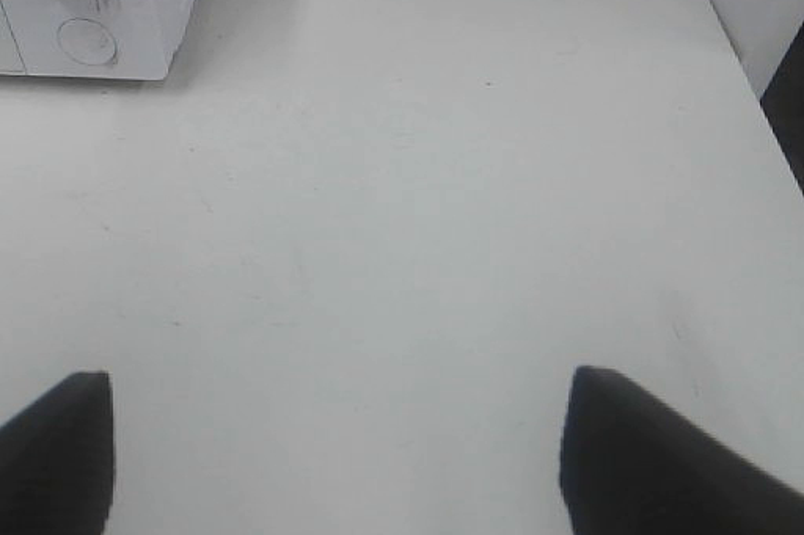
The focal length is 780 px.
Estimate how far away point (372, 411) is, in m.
0.383
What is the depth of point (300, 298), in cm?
42.7
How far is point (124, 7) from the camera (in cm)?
47.8
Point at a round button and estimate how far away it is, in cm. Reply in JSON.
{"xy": [85, 41], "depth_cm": 49.8}
